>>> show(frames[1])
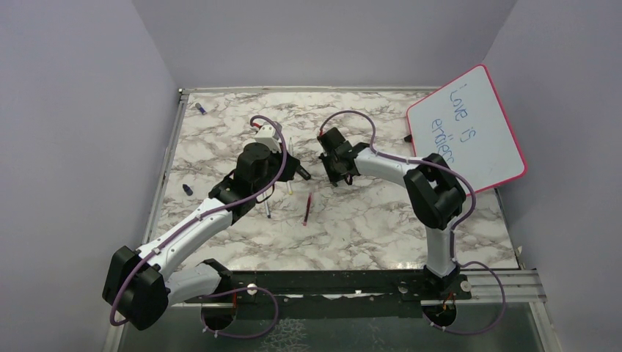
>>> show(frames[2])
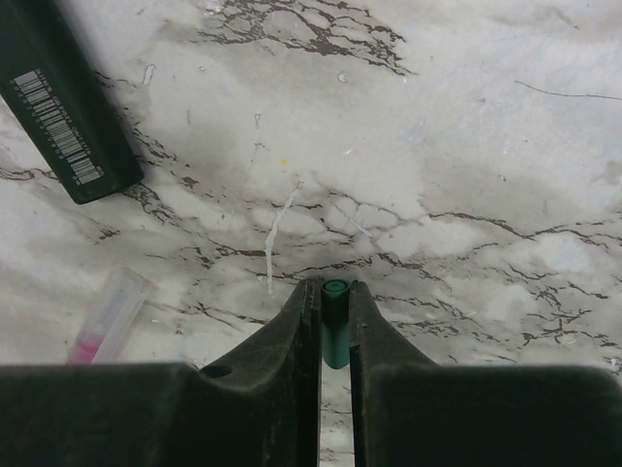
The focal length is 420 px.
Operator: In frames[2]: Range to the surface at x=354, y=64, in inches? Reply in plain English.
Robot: The surface at x=354, y=64 sits 5.0 in from the camera.
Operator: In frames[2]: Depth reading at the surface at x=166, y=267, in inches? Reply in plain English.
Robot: The estimated depth of the surface at x=166, y=267 from the camera is 6.1 in.
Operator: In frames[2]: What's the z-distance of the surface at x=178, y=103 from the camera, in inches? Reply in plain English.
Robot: The estimated depth of the surface at x=178, y=103 from the camera is 5.3 in.
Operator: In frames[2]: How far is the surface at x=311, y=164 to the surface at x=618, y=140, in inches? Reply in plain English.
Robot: Between the surface at x=311, y=164 and the surface at x=618, y=140, the distance is 3.9 in.
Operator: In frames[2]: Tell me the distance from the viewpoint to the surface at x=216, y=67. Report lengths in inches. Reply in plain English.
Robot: The distance from the camera to the surface at x=216, y=67 is 5.1 in.
